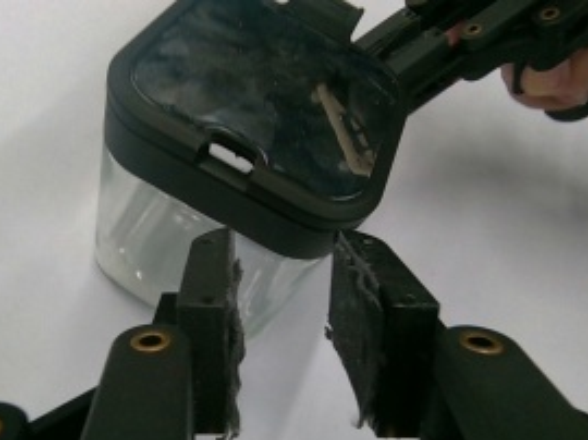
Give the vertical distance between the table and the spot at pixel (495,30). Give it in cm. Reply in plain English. Its height is 9.3 centimetres.
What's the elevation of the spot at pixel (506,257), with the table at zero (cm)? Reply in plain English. It's 0.0 centimetres up.
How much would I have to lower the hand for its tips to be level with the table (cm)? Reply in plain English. I'd estimate 7.2 centimetres.
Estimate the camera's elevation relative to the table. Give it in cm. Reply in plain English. It's 16.1 centimetres up.
